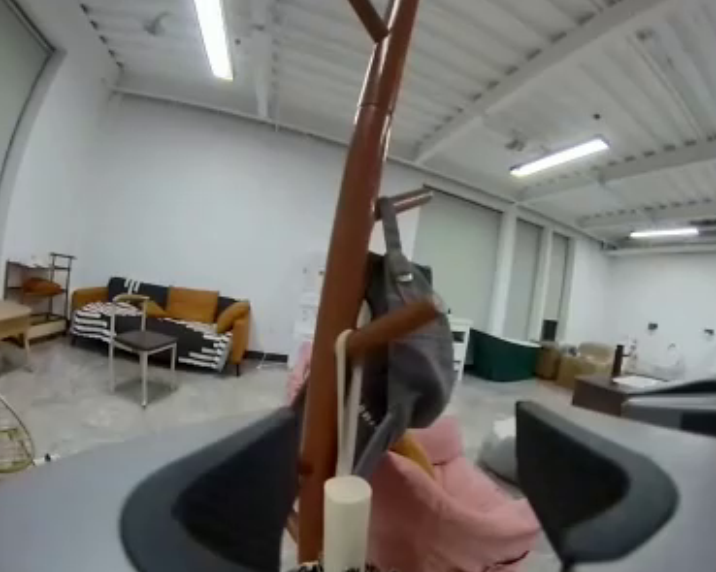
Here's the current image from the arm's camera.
In the actual world, the spot at pixel column 191, row 270 is how far from the spot at pixel column 160, row 179? A rough figure will do. Say it as you would aloud.
Answer: One hundred four centimetres
Could you estimate how far the spot at pixel column 233, row 101 is from the camera? A rough figure will do. Say it as you would aloud.
Answer: Two hundred eighty-five centimetres
Depth to the coat stand at pixel column 367, row 204, please. A rough figure will do. Say it as you would aloud.
Answer: Twenty-three centimetres
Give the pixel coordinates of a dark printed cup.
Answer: Dark printed cup not visible
